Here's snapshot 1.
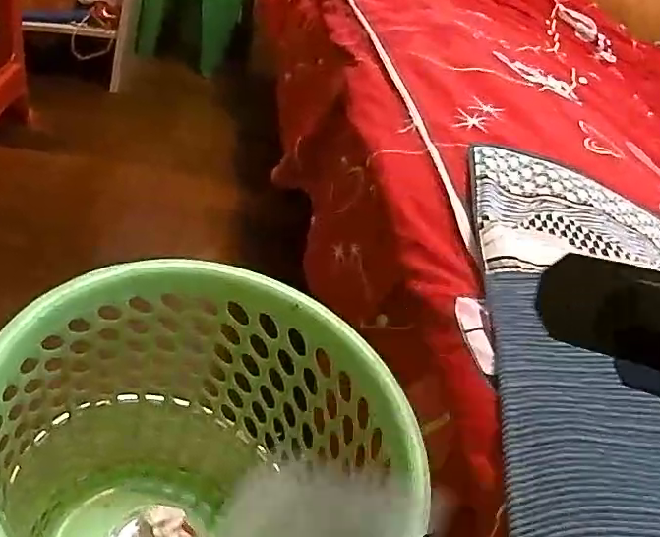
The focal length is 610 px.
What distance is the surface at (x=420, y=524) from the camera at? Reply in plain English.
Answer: Maybe 12.5 inches.
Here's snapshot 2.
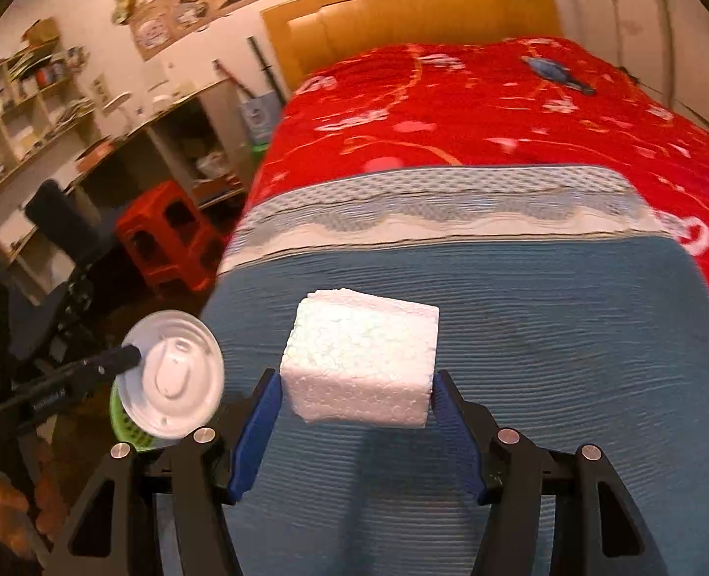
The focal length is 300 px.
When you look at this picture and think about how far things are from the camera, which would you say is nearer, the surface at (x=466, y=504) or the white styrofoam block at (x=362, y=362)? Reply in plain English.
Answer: The white styrofoam block at (x=362, y=362) is nearer the lens.
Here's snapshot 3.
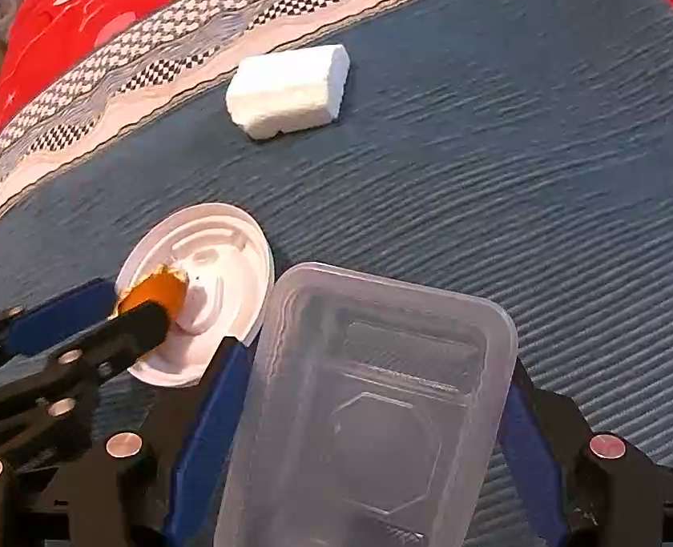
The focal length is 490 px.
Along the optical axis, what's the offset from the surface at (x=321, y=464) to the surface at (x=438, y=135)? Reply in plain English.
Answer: Just about 4.5 inches.
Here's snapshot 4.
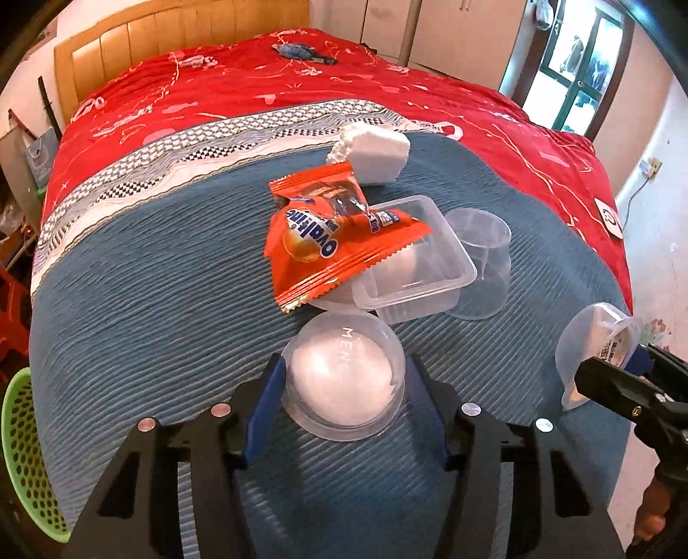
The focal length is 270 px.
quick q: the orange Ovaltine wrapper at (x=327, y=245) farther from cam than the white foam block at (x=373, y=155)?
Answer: no
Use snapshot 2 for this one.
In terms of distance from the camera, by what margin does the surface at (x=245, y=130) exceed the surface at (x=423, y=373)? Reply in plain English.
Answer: Around 56.1 inches, I think.
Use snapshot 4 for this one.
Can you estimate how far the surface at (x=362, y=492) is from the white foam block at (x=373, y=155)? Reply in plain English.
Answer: 8.6 inches or so.
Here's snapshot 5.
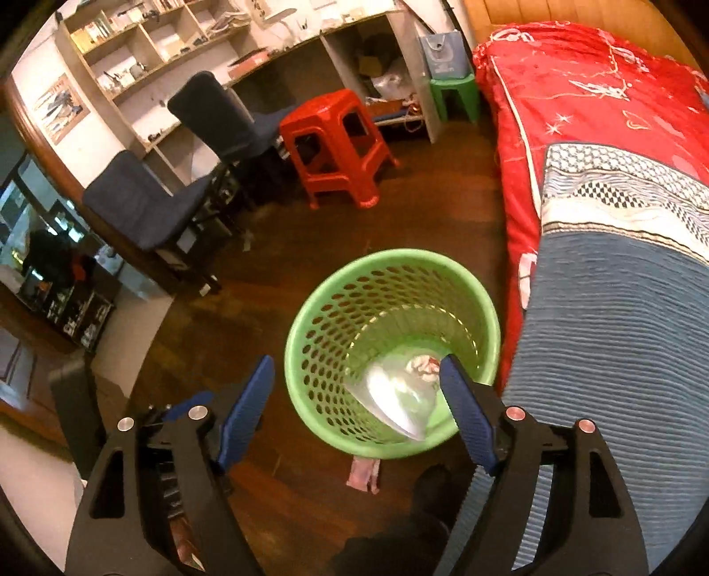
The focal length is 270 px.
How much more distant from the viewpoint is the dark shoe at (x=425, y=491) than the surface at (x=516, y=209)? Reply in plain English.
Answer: 7.4 inches farther.
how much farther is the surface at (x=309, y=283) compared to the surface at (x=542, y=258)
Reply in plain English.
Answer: 31.5 inches farther.
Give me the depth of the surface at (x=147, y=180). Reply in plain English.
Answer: Roughly 43.3 inches.
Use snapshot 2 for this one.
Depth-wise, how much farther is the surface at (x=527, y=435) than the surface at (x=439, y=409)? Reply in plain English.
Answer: By about 2.4 inches.
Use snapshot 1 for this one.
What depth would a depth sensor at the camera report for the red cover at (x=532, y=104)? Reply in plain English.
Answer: 26.2 inches from the camera.
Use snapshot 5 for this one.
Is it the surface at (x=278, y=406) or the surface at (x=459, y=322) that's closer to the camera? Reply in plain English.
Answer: That's the surface at (x=459, y=322).
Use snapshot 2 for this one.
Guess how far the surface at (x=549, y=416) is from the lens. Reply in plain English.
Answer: Around 6.6 inches.
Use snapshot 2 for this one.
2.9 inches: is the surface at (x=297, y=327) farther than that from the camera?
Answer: yes
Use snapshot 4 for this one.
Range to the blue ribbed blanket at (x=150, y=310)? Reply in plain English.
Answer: Roughly 5.6 inches.
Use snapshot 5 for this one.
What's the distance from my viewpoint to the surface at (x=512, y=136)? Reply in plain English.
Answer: The camera is 14.3 inches from the surface at (x=512, y=136).
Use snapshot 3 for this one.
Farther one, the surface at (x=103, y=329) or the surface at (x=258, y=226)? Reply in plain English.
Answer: The surface at (x=258, y=226), by depth.
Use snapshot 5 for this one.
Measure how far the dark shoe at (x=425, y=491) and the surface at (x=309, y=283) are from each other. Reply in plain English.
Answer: Just about 31.3 inches.
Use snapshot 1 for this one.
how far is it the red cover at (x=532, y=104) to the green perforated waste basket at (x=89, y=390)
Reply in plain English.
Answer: Roughly 22.2 inches.
